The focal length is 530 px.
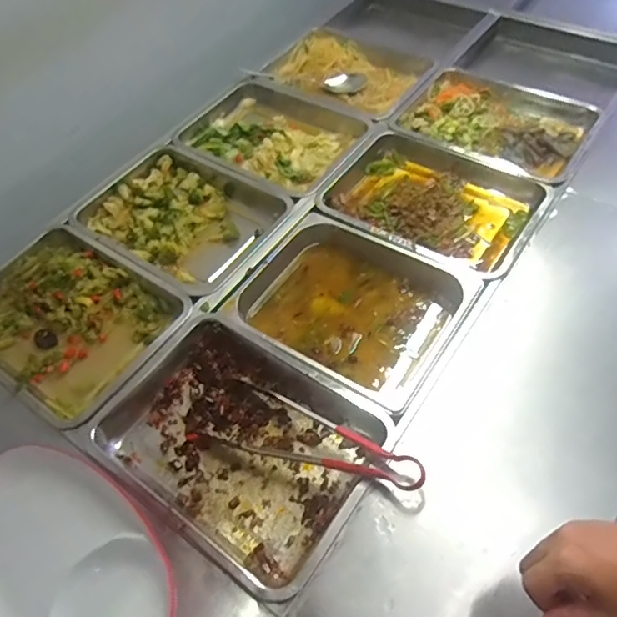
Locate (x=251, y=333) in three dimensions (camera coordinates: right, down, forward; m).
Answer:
(-0.084, 0.036, 0.782)

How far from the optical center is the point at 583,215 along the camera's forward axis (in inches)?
35.02

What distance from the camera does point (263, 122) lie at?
44.70 inches

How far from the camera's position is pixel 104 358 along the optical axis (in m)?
0.82

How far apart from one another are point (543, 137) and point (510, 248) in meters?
0.33

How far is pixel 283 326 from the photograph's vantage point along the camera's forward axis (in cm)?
84.5

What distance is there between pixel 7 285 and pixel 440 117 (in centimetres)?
87.3

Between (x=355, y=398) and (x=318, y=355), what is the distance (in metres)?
0.11

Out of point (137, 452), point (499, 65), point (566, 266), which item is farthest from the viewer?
point (499, 65)

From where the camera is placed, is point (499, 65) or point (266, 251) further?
point (499, 65)

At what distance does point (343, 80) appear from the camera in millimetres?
1195

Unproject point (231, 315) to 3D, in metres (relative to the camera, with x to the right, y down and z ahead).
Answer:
(-0.116, 0.011, 0.799)

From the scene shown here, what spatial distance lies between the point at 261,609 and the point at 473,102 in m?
0.99

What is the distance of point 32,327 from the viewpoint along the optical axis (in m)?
0.86

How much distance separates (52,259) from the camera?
3.022ft

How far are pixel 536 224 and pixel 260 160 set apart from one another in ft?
1.71

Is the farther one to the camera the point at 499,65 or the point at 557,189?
the point at 499,65

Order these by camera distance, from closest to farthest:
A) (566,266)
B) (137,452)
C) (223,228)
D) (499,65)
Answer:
(137,452) < (566,266) < (223,228) < (499,65)

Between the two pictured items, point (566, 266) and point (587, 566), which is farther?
point (566, 266)

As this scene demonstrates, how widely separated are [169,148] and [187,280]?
12.55 inches

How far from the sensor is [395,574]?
0.59 metres

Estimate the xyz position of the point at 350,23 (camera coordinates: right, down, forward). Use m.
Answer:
(0.119, -0.804, 1.505)

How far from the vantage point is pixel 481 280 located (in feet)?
2.62
